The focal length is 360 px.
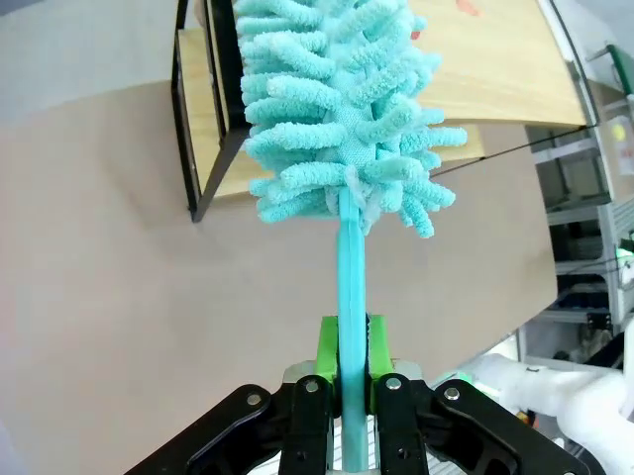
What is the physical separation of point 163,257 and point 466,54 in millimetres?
430

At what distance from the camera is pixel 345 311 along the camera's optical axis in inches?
4.85

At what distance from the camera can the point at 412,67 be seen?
11.0 centimetres

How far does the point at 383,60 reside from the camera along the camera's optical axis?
0.375 feet

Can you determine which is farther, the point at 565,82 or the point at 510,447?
the point at 565,82

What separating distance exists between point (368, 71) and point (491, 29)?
0.798 feet

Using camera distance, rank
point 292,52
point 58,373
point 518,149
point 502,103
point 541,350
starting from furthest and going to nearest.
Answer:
point 541,350 > point 518,149 > point 58,373 > point 502,103 > point 292,52

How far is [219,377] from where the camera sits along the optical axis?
0.479 m

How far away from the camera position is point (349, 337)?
0.400ft

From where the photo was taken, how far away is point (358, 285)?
12.4 cm

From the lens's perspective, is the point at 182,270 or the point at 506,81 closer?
the point at 506,81

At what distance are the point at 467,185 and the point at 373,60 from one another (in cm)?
63.5

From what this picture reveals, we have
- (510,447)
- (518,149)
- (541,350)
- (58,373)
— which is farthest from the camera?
(541,350)

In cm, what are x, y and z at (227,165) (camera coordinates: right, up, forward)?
(-5.7, 4.9, 21.9)

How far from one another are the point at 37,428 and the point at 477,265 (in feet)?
2.750

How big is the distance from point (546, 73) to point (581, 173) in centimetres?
290.0

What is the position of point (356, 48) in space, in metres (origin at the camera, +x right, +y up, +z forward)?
(0.014, 0.070, 0.115)

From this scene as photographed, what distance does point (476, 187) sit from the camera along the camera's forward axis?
691 mm

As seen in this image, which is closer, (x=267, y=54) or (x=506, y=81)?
(x=267, y=54)

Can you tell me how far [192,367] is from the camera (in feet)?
1.527

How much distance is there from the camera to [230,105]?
0.530 feet

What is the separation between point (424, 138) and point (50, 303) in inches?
19.76

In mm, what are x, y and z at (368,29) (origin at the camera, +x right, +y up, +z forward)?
(18, 79, 115)
